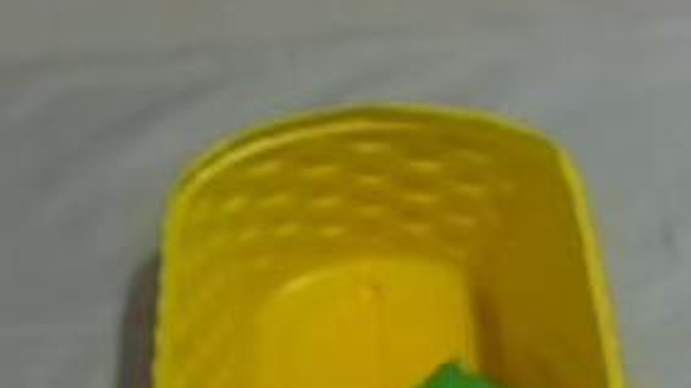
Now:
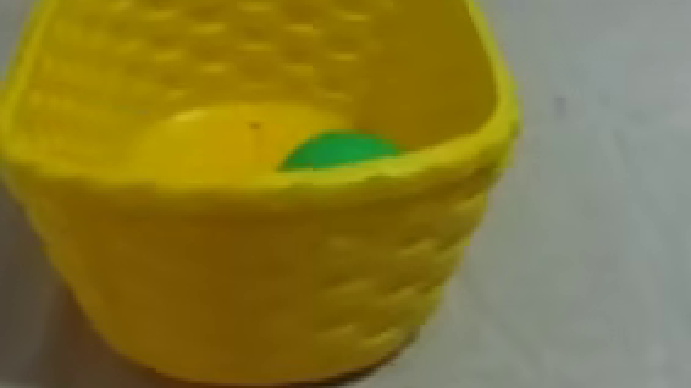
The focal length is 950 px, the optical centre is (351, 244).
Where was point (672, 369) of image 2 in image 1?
out of view
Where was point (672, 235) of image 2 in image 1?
out of view
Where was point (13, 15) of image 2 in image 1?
[116, 114]
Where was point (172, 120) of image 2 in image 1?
[296, 282]
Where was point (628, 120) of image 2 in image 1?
out of view
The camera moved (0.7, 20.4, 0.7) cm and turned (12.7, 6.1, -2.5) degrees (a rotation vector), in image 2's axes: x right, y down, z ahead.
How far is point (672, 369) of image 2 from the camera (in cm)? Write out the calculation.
Match in image 1: out of view, so can't triangulate
Depth: about 38.4 cm
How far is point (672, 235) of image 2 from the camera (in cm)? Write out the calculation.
Match in image 1: out of view, so can't triangulate
Depth: about 45.3 cm
